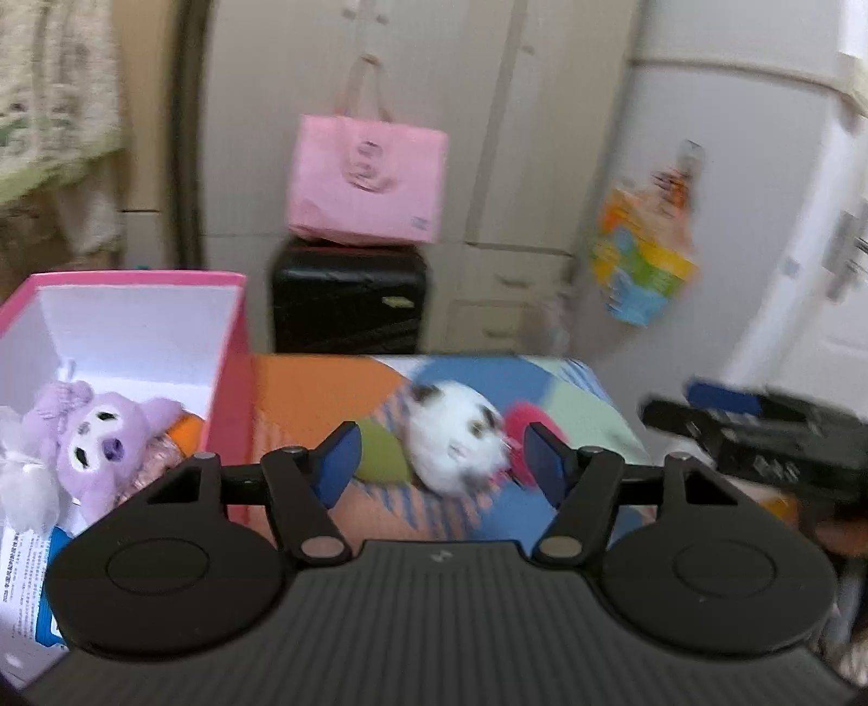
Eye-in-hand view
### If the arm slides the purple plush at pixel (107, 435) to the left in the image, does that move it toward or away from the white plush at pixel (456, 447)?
away from

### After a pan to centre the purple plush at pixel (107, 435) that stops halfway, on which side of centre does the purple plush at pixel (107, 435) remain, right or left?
left

